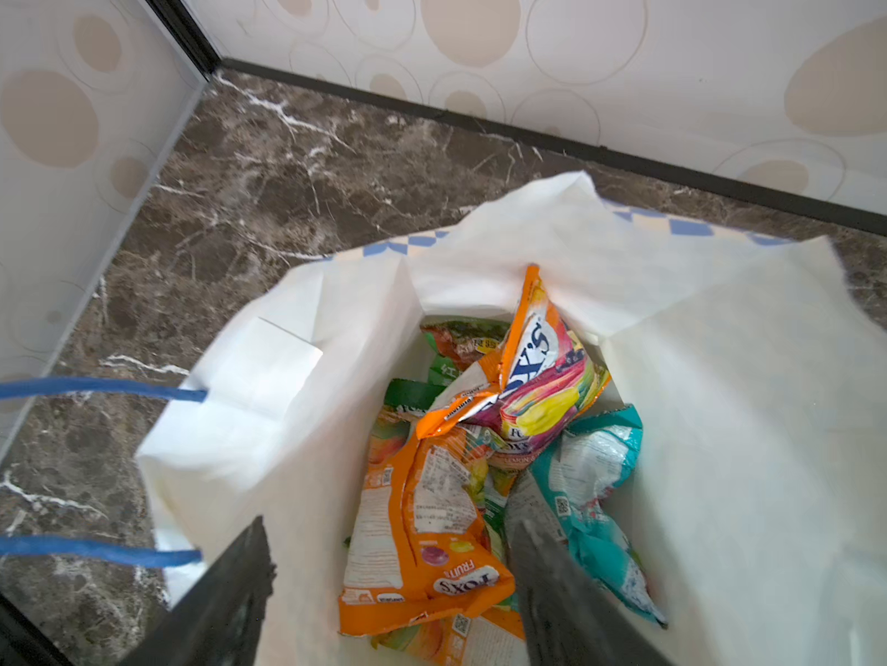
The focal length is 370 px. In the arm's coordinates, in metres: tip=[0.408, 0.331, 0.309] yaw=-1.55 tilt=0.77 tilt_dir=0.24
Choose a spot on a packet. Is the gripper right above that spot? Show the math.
Packet: at (424, 570)
Going straight down, the gripper lands at: (446, 483)
Gap right in the picture ≈ -0.014 m
Gap up in the picture ≈ -0.048 m
Picture right, in the arm's axes = (cos(yaw), sin(yaw)) = (cos(-1.55), sin(-1.55)) = (0.021, -1.000)
Picture up, in the arm's axes = (-sin(yaw), cos(yaw)) = (1.000, 0.021)
Move = gap right × picture right + gap up × picture up = -0.014 × (0.021, -1.000) + (-0.048) × (1.000, 0.021) = (-0.048, 0.013) m
Goal = tip + move = (0.408, 0.331) + (-0.048, 0.013) = (0.360, 0.344) m
Length of the move = √((-0.048)² + 0.013²) = 0.050 m
Lined up (within 0.02 m)? 0.050 ≥ 0.02, so no
